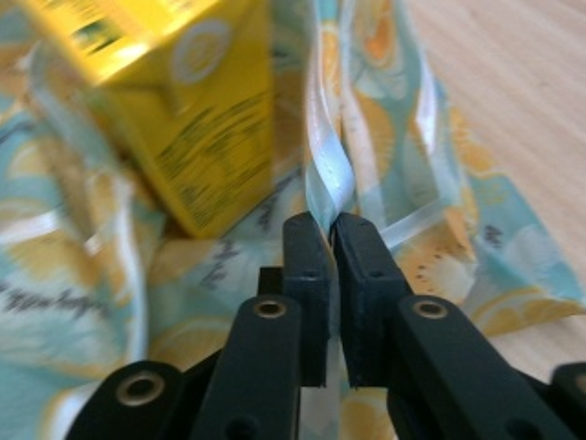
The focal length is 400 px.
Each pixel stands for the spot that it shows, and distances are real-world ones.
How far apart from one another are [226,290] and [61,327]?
0.06 m

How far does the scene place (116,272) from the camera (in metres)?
0.13

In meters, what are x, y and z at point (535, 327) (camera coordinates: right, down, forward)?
(0.098, 0.043, 0.160)

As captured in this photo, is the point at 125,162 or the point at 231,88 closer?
the point at 231,88

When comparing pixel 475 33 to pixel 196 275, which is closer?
pixel 196 275

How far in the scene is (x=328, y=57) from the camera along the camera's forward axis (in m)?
0.12

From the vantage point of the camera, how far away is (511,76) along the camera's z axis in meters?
0.21

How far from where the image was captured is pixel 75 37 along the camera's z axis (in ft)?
0.25

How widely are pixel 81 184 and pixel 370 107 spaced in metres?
0.11

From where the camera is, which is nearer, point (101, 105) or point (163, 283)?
point (101, 105)

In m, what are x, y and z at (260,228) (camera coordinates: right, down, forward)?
(-0.014, 0.004, 0.172)

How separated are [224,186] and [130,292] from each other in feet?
0.15

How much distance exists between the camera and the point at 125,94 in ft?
0.26

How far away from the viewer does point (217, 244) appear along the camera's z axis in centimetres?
16.3

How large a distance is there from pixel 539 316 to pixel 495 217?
4.2 cm

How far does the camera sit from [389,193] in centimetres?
13.9

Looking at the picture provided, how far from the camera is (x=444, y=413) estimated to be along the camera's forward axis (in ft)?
0.17
